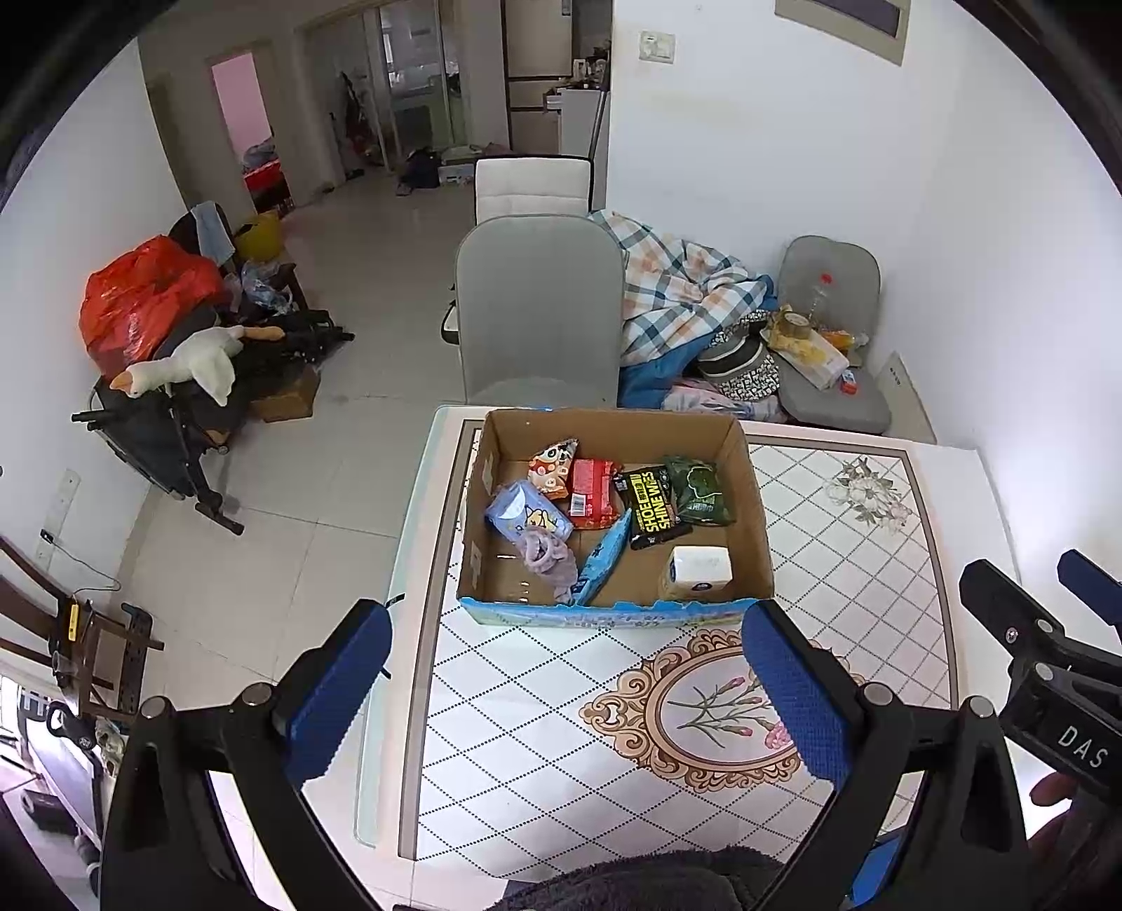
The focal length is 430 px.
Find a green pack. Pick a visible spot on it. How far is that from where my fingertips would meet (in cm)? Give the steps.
Where the fingertips would meet: at (563, 589), depth ≈ 13.1 cm
Green pack: at (698, 490), depth ≈ 54.1 cm
Ahead = object depth - fingertip depth = 54.1 - 13.1 = 41.0 cm
Right of the fingertips ≈ 17.4 cm
Down from the fingertips ≈ -1.8 cm
Distance = √(ahead² + right² + down²) = √(41.0² + 17.4² + (-1.8)²) = 44.6 cm
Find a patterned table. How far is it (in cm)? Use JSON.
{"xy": [876, 560], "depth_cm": 54.0}
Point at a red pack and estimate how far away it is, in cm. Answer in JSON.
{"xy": [595, 483], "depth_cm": 57.3}
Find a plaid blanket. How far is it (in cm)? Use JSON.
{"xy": [684, 287], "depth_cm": 110.3}
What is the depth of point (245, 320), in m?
1.411
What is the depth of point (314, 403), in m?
1.683
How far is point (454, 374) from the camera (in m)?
1.747
